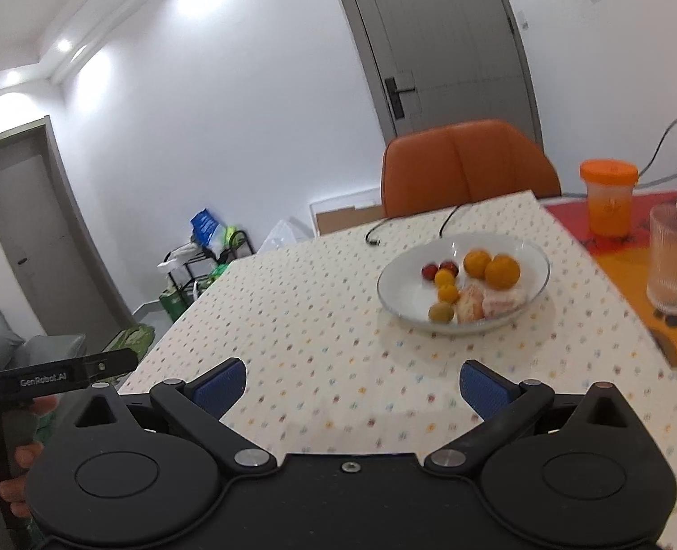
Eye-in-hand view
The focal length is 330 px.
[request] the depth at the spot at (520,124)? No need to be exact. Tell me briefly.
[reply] 151 cm or so.
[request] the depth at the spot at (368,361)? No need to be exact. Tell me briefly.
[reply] 35 cm or so.
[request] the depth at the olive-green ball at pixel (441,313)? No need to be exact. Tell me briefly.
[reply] 34 cm or so.
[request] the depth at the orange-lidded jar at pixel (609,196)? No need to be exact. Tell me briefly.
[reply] 37 cm or so.
